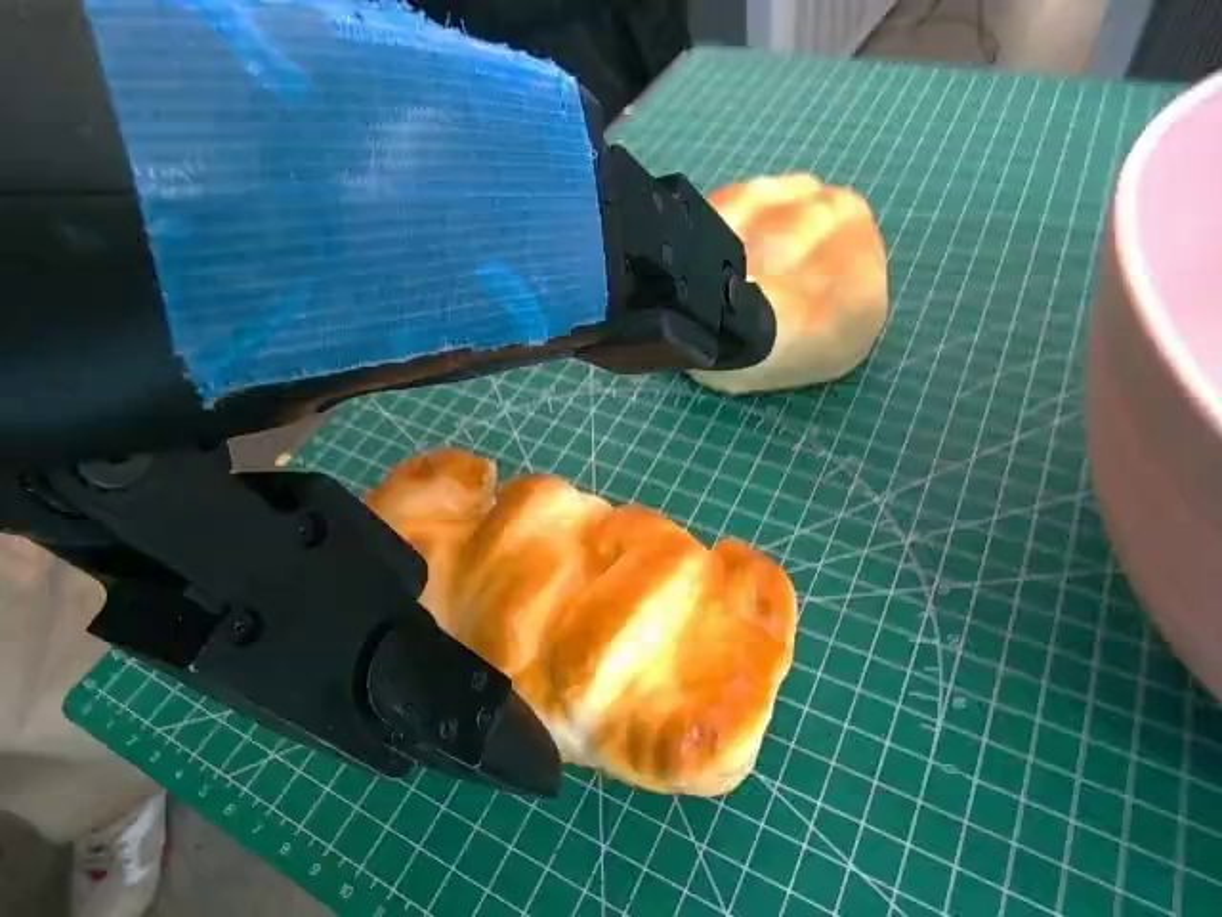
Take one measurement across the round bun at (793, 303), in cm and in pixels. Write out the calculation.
True size ≈ 7.3 cm
Edge pixels: (783, 389), (809, 173)
Size in pixels = √((809 - 783)² + (389 - 173)²) = 218 px
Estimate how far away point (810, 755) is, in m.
0.173
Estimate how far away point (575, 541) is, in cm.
16.4
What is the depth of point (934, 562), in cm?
20.0
